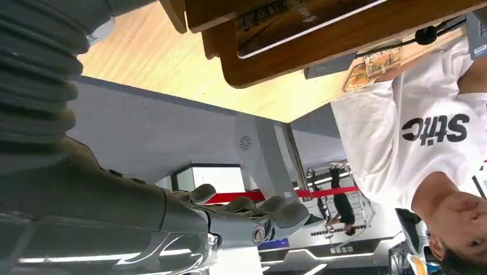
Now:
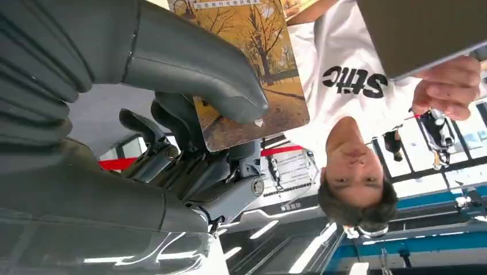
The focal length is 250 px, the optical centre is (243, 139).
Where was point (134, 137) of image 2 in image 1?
[188, 167]
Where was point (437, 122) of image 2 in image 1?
out of view
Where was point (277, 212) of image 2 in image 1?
[325, 255]
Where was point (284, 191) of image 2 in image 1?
[334, 231]
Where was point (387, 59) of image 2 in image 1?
out of view
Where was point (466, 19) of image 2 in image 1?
out of view
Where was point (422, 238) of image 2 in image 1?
out of view
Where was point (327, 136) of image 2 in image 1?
[414, 192]
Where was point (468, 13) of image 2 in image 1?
out of view
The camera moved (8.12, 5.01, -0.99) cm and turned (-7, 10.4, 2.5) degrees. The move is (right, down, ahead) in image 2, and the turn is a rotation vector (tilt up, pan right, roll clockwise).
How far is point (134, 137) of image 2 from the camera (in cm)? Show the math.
Same point in image 1: (188, 167)
Lens distortion: small
With the camera's turn undone = (188, 167) rotated by (7, -10.4, -2.5) degrees = (139, 141)
Disparity in x = 139 − 134 = 5 px, too small to triangulate
Estimated depth ≈ 333.5 cm
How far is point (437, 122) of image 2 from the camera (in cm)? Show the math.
Same point in image 1: out of view, so can't triangulate
Estimated depth ≈ 318.9 cm
